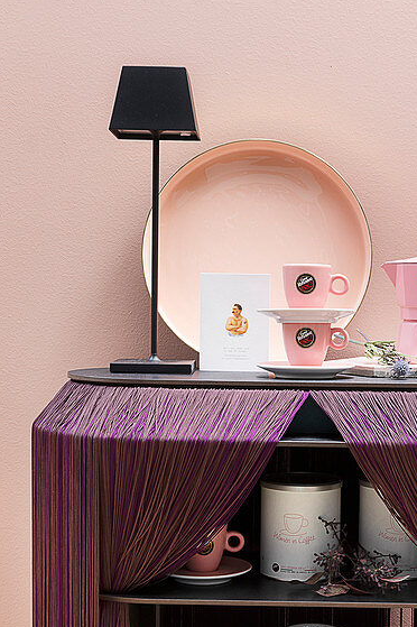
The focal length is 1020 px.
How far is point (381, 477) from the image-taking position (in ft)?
4.90

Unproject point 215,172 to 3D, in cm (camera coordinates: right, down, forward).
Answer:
(1, -26, 191)

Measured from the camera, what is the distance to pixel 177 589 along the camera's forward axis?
1.59m

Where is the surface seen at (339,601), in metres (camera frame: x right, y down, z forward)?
(0.20, 0.44, 1.51)

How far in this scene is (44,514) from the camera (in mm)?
1575

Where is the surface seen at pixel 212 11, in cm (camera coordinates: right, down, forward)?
(1, -56, 196)

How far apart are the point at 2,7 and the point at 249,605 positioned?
119 centimetres

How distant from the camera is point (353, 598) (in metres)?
1.52

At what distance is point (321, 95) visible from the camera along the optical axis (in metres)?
1.96

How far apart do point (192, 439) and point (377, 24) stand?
92cm

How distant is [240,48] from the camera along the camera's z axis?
1.96 metres

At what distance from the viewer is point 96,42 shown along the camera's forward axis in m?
1.97

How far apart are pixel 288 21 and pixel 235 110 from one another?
19cm

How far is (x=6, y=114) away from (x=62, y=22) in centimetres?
20

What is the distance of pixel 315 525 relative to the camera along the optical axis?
64.4 inches

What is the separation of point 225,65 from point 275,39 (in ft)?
0.34

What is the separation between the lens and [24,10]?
198cm

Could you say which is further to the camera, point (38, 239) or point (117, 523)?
point (38, 239)

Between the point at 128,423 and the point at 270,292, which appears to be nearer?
the point at 128,423

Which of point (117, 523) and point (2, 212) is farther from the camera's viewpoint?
point (2, 212)

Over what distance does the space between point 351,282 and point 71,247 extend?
534 mm
